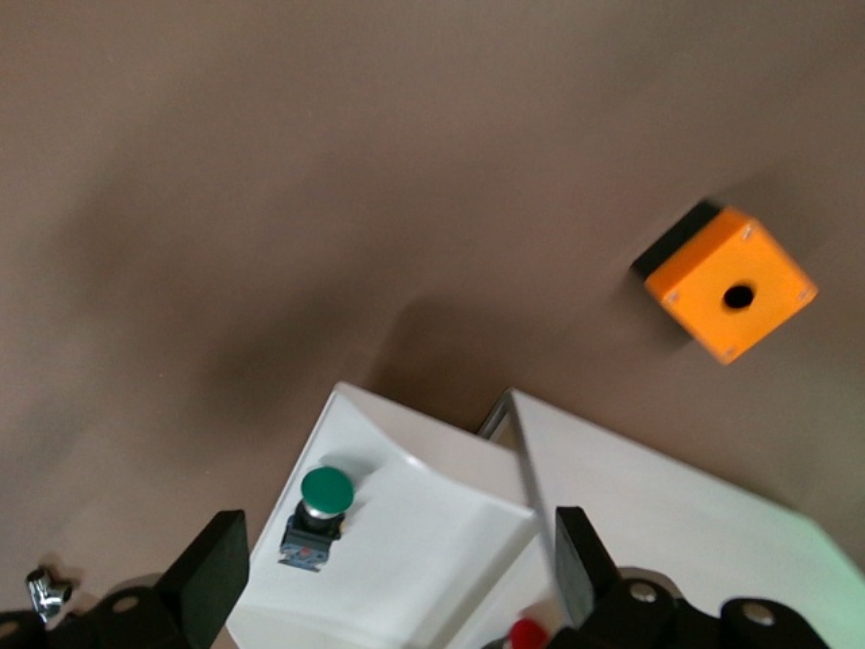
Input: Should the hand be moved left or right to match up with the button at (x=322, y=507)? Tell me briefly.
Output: It's left for the button at (x=322, y=507).
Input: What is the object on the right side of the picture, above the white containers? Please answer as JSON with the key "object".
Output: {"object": "orange and black box with a round hole"}
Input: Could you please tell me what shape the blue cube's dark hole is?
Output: The cube with the dark hole is orange rather than blue, and its hole is round.
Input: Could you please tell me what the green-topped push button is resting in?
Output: A white bin
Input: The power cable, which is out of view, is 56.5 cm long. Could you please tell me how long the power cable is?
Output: 56.5 cm
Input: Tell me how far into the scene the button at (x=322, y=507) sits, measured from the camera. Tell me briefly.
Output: I'd estimate 358 mm.
